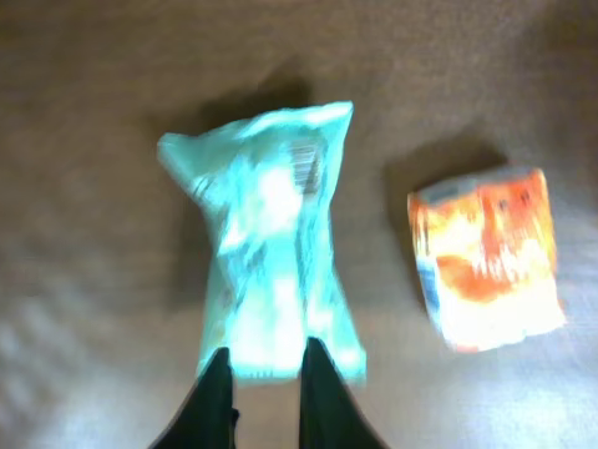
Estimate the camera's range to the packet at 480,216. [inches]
6.7 inches.
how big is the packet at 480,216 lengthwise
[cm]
8.0 centimeters.
